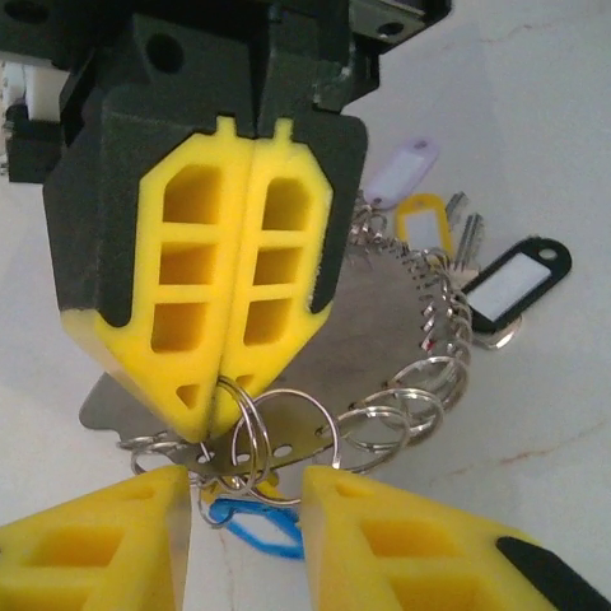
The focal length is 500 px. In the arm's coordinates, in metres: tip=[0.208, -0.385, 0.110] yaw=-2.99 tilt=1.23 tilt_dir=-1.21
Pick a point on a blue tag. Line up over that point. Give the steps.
Blue tag: at (256, 528)
Going straight down, the gripper lands at: (398, 589)
Gap right in the image ≈ -0.049 m
Gap up in the image ≈ 0.026 m
Image right, in the arm's axes = (cos(yaw), sin(yaw)) = (cos(-2.99), sin(-2.99)) = (-0.989, -0.151)
Image up, in the arm's axes = (-sin(yaw), cos(yaw)) = (0.151, -0.989)
Move = gap right · image right + gap up · image up = -0.049 · (-0.989, -0.151) + 0.026 · (0.151, -0.989) = (0.052, -0.018) m
Goal = tip + move = (0.208, -0.385) + (0.052, -0.018) = (0.260, -0.403) m
Distance to move = √(0.052² + (-0.018)²) = 0.055 m
Already lined up (within 0.02 m)? 0.055 ≥ 0.02, so no
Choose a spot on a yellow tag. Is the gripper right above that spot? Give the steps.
Yellow tag: at (421, 217)
Going straight down, the gripper lands at: (398, 589)
Gap right in the image ≈ 0.044 m
Gap up in the image ≈ 0.148 m
Image right, in the arm's axes = (cos(yaw), sin(yaw)) = (cos(-2.99), sin(-2.99)) = (-0.989, -0.151)
Image up, in the arm's axes = (-sin(yaw), cos(yaw)) = (0.151, -0.989)
Move = gap right · image right + gap up · image up = 0.044 · (-0.989, -0.151) + 0.148 · (0.151, -0.989) = (-0.021, -0.153) m
Goal = tip + move = (0.208, -0.385) + (-0.021, -0.153) = (0.187, -0.538) m
Distance to move = √((-0.021)² + (-0.153)²) = 0.154 m
Lined up (within 0.02 m)? 0.154 ≥ 0.02, so no
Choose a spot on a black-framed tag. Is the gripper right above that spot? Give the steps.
Black-framed tag: at (517, 280)
Going straight down, the gripper lands at: (398, 589)
Gap right in the image ≈ 0.068 m
Gap up in the image ≈ 0.097 m
Image right, in the arm's axes = (cos(yaw), sin(yaw)) = (cos(-2.99), sin(-2.99)) = (-0.989, -0.151)
Image up, in the arm's axes = (-sin(yaw), cos(yaw)) = (0.151, -0.989)
Move = gap right · image right + gap up · image up = 0.068 · (-0.989, -0.151) + 0.097 · (0.151, -0.989) = (-0.053, -0.106) m
Goal = tip + move = (0.208, -0.385) + (-0.053, -0.106) = (0.155, -0.491) m
Distance to move = √((-0.053)² + (-0.106)²) = 0.119 m
Lined up (within 0.02 m)? 0.119 ≥ 0.02, so no
